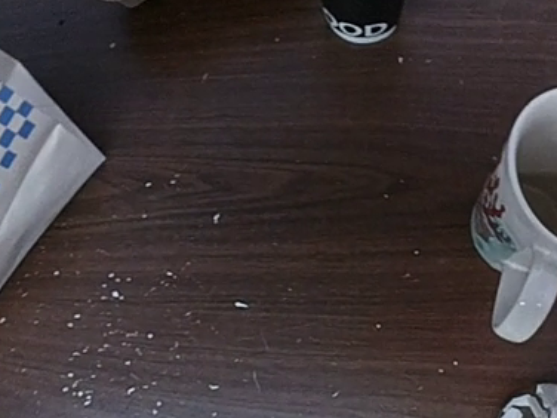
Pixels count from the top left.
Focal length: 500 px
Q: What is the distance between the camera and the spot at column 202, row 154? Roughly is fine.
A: about 16 inches
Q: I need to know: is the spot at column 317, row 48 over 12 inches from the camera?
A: yes
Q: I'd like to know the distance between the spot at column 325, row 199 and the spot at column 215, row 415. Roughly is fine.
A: about 7 inches
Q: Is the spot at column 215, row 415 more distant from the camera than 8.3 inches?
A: yes
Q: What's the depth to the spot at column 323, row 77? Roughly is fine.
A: about 16 inches
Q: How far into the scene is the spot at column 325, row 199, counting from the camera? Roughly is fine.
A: about 15 inches
